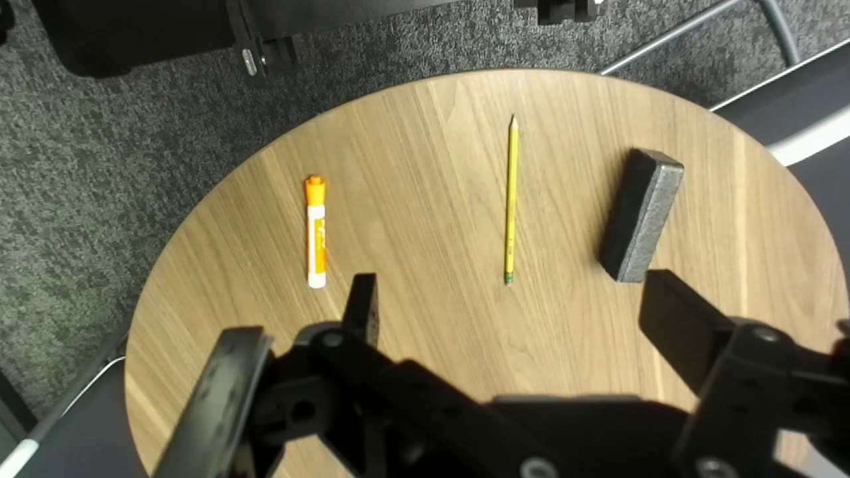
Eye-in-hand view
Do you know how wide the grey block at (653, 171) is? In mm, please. 55mm
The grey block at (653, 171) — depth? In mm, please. 454mm
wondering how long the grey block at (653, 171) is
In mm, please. 132mm
